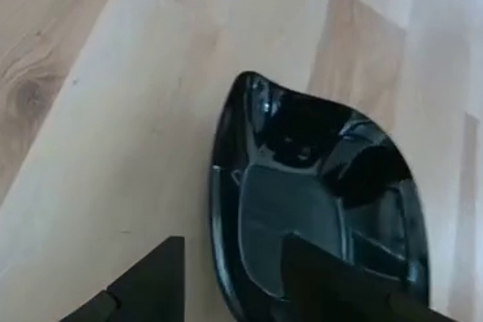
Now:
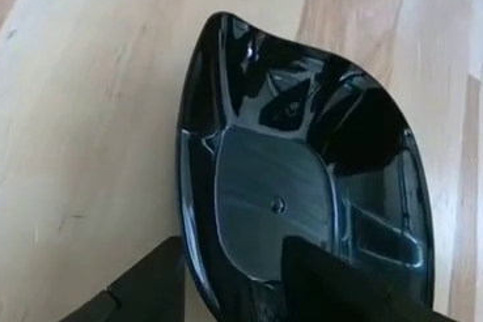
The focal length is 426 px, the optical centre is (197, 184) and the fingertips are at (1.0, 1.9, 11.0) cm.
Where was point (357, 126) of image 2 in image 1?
[362, 166]
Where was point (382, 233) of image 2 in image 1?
[382, 256]
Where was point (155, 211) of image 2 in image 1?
[189, 231]
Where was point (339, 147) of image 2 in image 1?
[346, 183]
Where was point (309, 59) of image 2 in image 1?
[321, 111]
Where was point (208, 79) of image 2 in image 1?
[236, 126]
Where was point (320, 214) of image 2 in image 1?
[329, 238]
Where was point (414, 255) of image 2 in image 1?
[409, 272]
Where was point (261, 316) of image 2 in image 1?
out of view
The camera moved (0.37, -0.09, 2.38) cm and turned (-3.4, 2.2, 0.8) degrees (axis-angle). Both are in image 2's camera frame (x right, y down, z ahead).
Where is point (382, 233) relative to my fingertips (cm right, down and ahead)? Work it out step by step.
Same point in image 1: (382, 256)
Lens distortion: small
Without the rotation = (382, 256) rotated by (3.4, -2.2, -0.8) degrees = (362, 227)
Shift in x = 362 - 382 = -20 px
Pixels from centre = 362 - 197 = 165 px
Depth = (focal length * move right - pixels from centre * move ahead) / shift = (426 * 0.37 - 165 * 2.38) / (-20) = (157.62 - 392.7) / (-20) = -235.08 / (-20) = 11.8 cm
Right of the camera = (x - centre x) * depth / focal length = (382 - 197) * 11.8 / 426 = 5.1 cm
Down from the camera = (y - centre y) * depth / focal length = (233 - 184) * 11.8 / 426 = 1.4 cm
From the fingertips = (right, down, depth) - fingertips = (5.1, 1.4, 11.8) - (1.0, 1.9, 11.0) = (4.1, -0.5, 0.8) cm
Between the fingers? maybe
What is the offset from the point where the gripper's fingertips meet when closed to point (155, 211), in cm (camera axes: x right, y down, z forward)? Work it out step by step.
Same point in image 1: (189, 231)
Lens distortion: small
Without the rotation = (189, 231) rotated by (3.4, -2.2, -0.8) degrees = (173, 206)
Shift in x = 173 - 155 = 18 px
Pixels from centre = 173 - 197 = -24 px
Depth = (focal length * move right - pixels from centre * move ahead) / shift = (426 * 0.37 - (-24) * 2.38) / 18 = (157.62 - (-57.12)) / 18 = 214.74 / 18 = 11.9 cm
Right of the camera = (x - centre x) * depth / focal length = (155 - 197) * 11.9 / 426 = -1.2 cm
Down from the camera = (y - centre y) * depth / focal length = (211 - 184) * 11.9 / 426 = 0.8 cm
From the fingertips = (right, down, depth) - fingertips = (-1.2, 0.8, 11.9) - (1.0, 1.9, 11.0) = (-2.2, -1.1, 0.9) cm
Between the fingers? maybe
